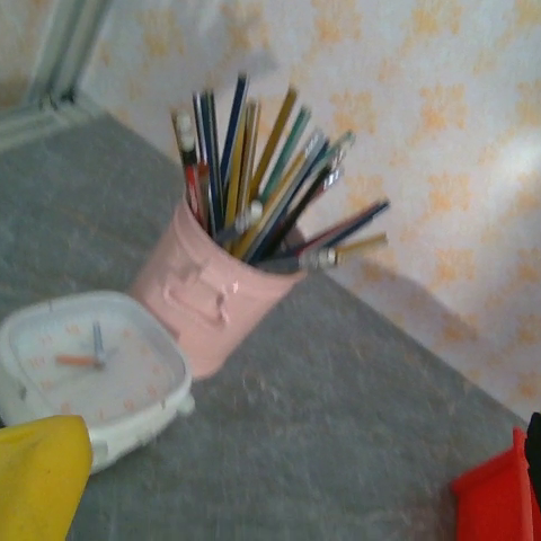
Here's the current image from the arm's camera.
the small white clock @ (92, 373) distance from lens = 24.1 cm
the small white clock @ (92, 373) side-to-side offset = left: 11.6 cm
